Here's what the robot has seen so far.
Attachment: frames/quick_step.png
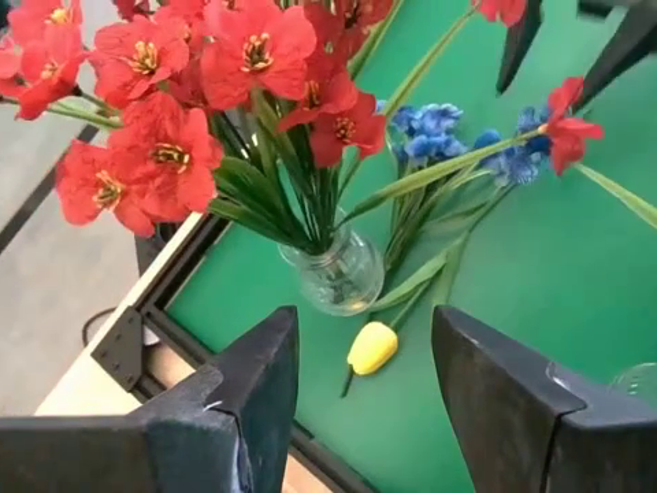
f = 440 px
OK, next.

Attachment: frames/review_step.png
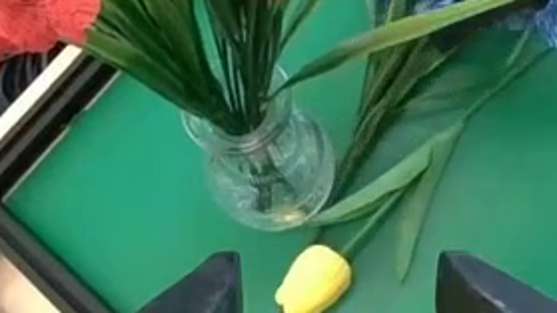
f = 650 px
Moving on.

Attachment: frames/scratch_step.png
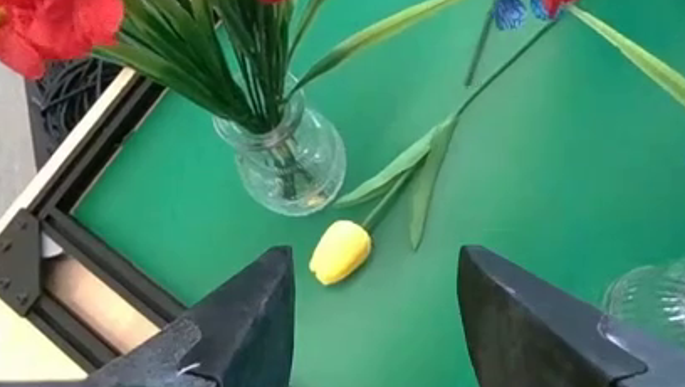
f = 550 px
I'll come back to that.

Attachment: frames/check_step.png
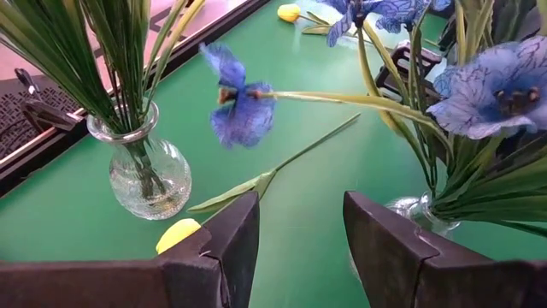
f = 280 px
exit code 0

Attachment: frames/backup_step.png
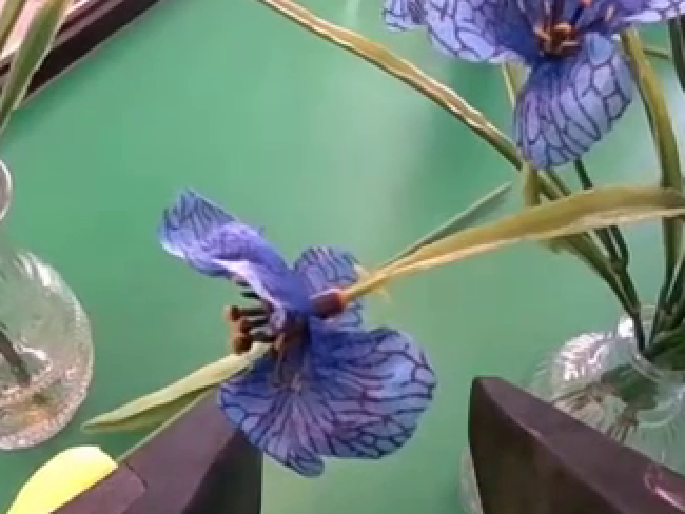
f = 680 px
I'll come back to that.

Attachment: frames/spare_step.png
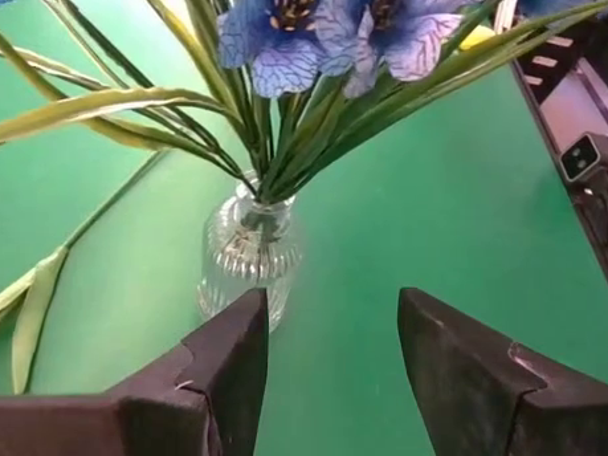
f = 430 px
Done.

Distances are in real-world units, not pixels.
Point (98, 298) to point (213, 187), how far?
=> around 13.4 cm
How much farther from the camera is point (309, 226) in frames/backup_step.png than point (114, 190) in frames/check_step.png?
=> 13.9 cm
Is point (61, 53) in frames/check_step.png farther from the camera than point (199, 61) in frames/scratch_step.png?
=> no
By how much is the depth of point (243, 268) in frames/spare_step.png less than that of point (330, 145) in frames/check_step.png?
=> 14.7 cm
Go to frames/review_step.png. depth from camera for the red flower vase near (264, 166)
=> around 31.8 cm
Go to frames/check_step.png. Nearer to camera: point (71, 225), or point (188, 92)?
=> point (71, 225)
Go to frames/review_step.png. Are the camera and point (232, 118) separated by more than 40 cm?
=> no
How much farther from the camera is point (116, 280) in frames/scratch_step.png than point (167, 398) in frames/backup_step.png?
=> 9.1 cm
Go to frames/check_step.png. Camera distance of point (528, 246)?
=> around 32.6 cm
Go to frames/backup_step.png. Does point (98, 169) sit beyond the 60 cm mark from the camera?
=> no
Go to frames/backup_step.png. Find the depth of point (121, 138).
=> around 42.2 cm
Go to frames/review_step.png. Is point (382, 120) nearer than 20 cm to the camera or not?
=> no
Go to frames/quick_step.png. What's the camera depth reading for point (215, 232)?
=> around 45.8 cm
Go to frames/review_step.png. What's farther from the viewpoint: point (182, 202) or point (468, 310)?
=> point (182, 202)
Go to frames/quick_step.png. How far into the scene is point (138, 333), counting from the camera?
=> around 41.8 cm
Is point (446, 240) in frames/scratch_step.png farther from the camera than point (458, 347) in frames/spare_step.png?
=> yes
